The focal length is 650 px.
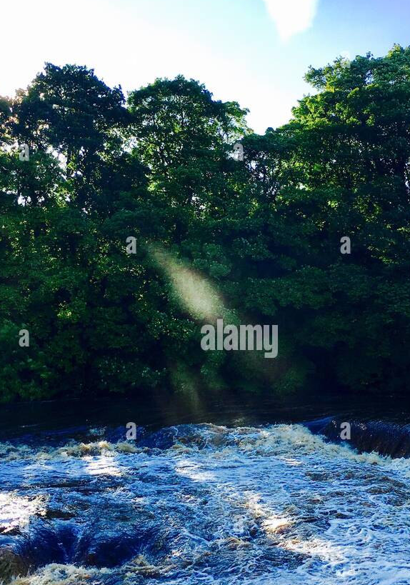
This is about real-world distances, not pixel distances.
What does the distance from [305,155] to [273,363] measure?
8.68m

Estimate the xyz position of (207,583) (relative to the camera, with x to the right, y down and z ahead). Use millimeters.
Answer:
(23, 3725, 7998)

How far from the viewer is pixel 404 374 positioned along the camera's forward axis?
25.0m

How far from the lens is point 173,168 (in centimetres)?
2781

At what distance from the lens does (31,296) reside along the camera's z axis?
2538 centimetres

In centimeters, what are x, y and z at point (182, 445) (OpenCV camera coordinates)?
(-59, 394, 1657)

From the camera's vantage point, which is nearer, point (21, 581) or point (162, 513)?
point (21, 581)

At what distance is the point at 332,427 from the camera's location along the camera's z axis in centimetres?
1752

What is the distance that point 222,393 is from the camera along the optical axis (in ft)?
84.0

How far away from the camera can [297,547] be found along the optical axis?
899 cm

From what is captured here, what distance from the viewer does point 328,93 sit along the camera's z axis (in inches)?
1058

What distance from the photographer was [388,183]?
83.7 ft

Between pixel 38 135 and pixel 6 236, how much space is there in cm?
520

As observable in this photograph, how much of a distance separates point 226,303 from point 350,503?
49.4ft

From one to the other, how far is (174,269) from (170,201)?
3592mm

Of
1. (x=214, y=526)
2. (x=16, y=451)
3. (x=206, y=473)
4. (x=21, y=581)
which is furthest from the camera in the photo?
(x=16, y=451)

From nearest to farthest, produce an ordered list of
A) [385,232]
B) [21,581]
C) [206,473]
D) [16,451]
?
1. [21,581]
2. [206,473]
3. [16,451]
4. [385,232]

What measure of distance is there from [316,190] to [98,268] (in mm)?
9107

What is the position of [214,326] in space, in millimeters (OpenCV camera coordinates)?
(372, 1320, 24916)

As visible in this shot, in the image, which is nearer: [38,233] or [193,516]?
[193,516]

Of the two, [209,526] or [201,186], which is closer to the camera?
[209,526]

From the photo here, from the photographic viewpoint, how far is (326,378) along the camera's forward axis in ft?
88.0

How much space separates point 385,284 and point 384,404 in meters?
5.35
